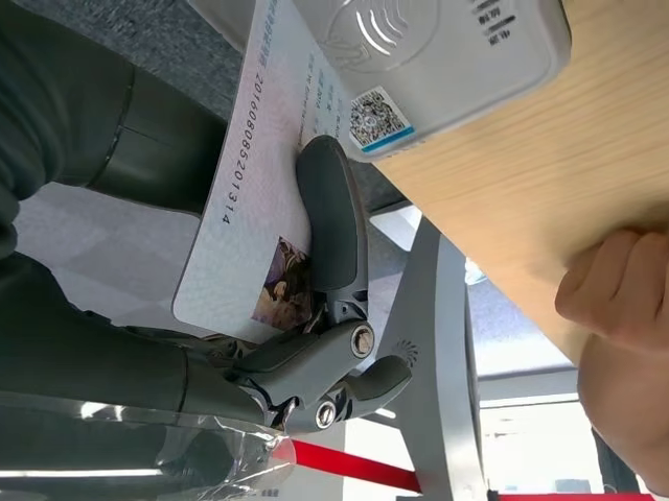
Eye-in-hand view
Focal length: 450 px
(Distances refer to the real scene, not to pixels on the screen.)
The estimated distance from the spot at pixel (599, 165) to the spot at pixel (350, 113) is 14.4 cm.
The distance from the camera to the spot at pixel (599, 165) is 22.9 cm.
Depth-wise, of the spot at pixel (556, 378) and the spot at pixel (450, 108), the nearer is the spot at pixel (450, 108).
From the lens, the spot at pixel (596, 181) is about 23.9 cm away.
The vector from the spot at pixel (450, 108) to the spot at pixel (509, 64) has a length of 2.4 cm.
The spot at pixel (566, 195) appears at a camera distance of 25.1 cm.
